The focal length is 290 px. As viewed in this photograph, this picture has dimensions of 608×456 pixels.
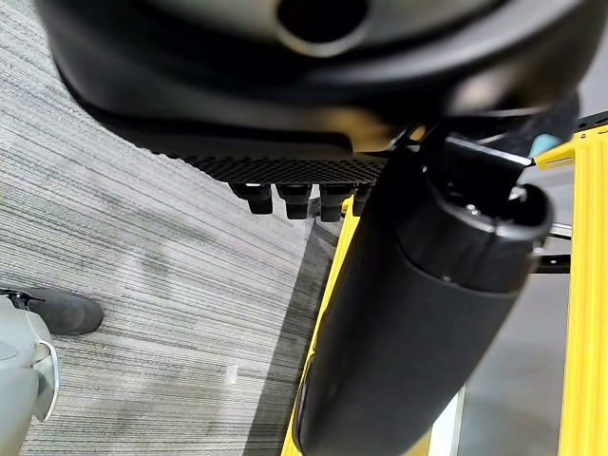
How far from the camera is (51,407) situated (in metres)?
0.24

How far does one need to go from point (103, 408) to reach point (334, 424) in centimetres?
61.4

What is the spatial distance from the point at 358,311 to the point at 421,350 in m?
0.02

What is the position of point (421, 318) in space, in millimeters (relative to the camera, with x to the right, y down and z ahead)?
(23, 18, 66)

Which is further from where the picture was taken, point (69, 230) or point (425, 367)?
point (69, 230)

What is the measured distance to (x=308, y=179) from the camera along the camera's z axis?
0.299 feet

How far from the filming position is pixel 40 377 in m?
0.24

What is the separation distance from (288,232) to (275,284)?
139 millimetres

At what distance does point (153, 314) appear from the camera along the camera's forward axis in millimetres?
553

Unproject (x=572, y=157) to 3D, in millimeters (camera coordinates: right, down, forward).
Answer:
(353, -119, 402)

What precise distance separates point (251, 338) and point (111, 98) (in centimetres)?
69.1

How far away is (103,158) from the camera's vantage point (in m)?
0.51

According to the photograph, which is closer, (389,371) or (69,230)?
(389,371)

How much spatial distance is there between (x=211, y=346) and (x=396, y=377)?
2.081 ft

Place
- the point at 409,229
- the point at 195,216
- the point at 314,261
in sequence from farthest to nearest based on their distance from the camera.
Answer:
the point at 314,261, the point at 195,216, the point at 409,229

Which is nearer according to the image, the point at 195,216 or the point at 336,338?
the point at 336,338

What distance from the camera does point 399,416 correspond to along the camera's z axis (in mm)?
80

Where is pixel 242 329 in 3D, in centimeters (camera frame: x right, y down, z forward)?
(-17.9, 20.3, 67.0)

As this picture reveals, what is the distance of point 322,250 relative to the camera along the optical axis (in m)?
0.83

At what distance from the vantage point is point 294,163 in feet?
0.26

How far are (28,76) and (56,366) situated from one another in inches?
18.72

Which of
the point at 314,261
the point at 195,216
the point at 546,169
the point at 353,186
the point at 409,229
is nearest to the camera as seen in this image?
the point at 409,229

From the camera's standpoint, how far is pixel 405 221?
0.06 meters
